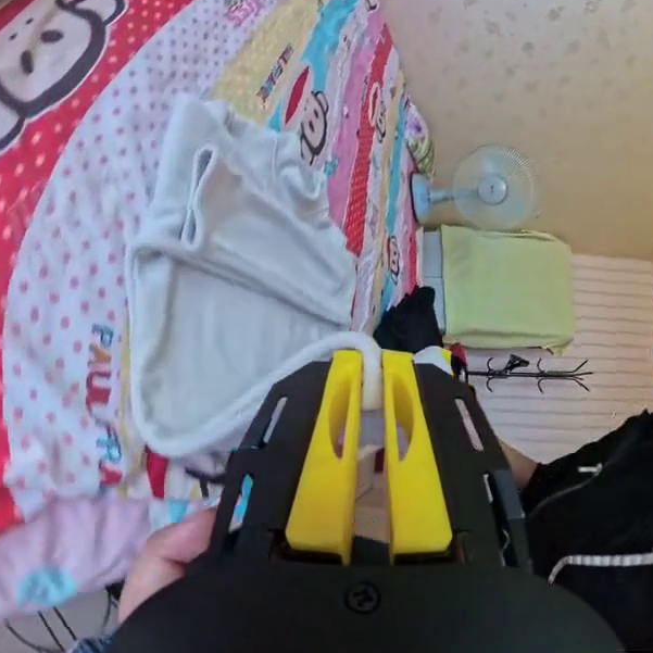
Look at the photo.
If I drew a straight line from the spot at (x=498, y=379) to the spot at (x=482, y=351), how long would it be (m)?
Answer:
roughly 0.30 m
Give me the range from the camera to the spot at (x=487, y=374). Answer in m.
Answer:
roughly 2.36 m
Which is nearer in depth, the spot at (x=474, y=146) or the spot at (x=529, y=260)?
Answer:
the spot at (x=474, y=146)
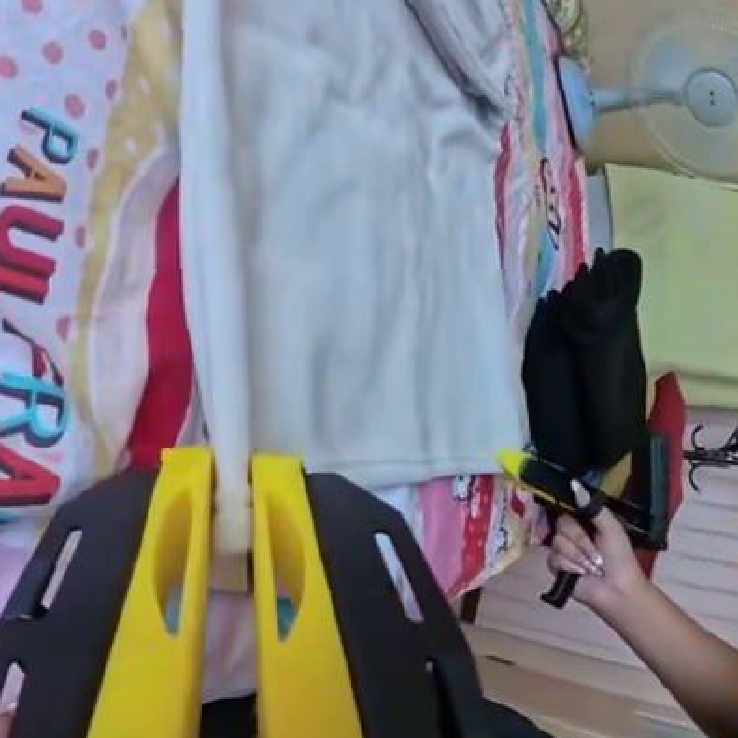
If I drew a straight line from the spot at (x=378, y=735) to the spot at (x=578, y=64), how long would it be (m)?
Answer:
roughly 1.87 m
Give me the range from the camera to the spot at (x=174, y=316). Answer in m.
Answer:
roughly 0.21 m
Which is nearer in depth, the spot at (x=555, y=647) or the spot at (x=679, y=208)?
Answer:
the spot at (x=679, y=208)
